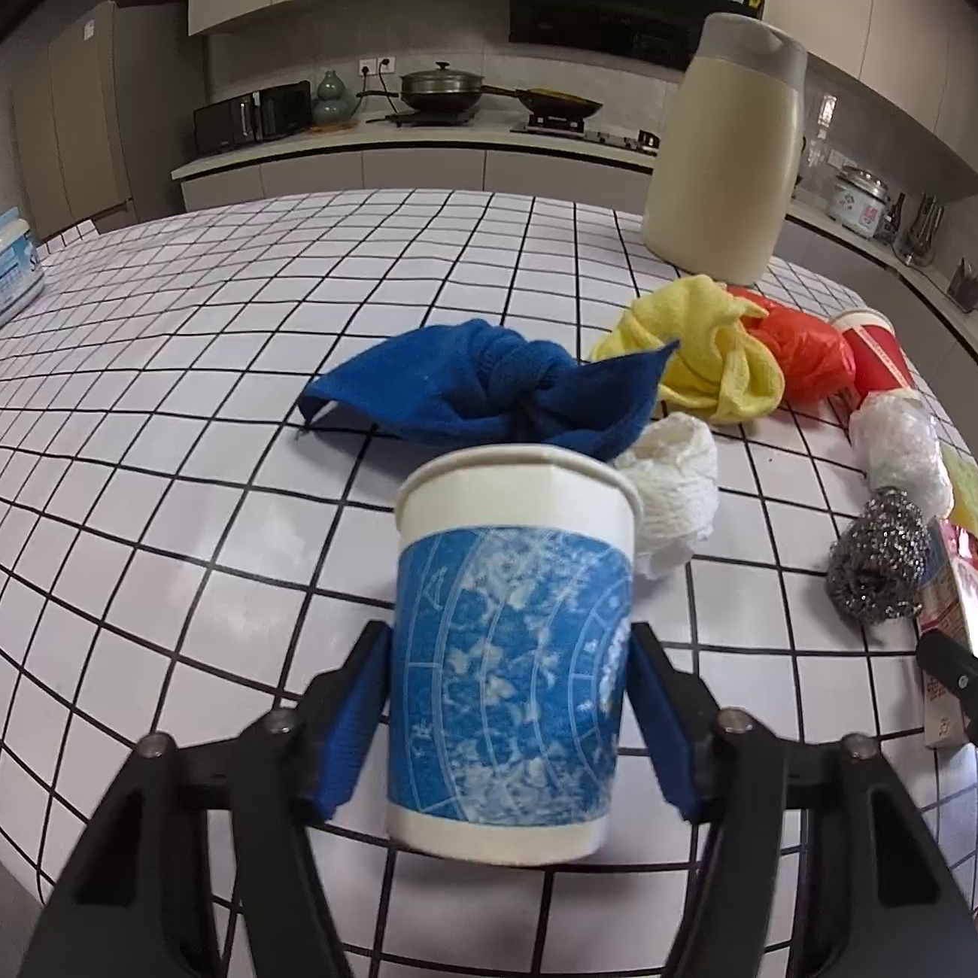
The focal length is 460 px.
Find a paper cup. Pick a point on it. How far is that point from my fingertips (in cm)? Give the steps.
Where the fingertips would meet: pixel (500, 632), depth ≈ 13.1 cm
Paper cup: pixel (514, 578), depth ≈ 9.1 cm
Forward = object depth - fingertip depth = 9.1 - 13.1 = -4.0 cm
Right of the fingertips ≈ 0.3 cm
Down from the fingertips ≈ -2.2 cm
Distance = √(forward² + right² + down²) = √((-4.0)² + 0.3² + (-2.2)²) = 4.6 cm
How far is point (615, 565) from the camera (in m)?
0.100
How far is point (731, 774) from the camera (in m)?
0.062
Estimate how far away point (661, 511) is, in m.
0.138
